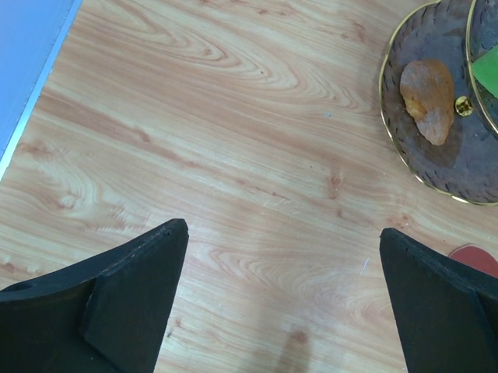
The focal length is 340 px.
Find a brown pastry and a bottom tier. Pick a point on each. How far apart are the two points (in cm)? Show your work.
Brown pastry: pixel (426, 79), depth ≈ 37.2 cm
Bottom tier: pixel (471, 169), depth ≈ 39.9 cm
Offset across the image ≈ 11.8 cm
Depth offset = 39.9 − 37.2 = 2.7 cm
Distance = √(offset across the image² + depth offset²) = √(11.8² + 2.7²) = 12.1 cm
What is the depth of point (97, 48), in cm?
35.1
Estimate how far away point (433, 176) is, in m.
0.377
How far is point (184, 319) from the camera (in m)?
0.351
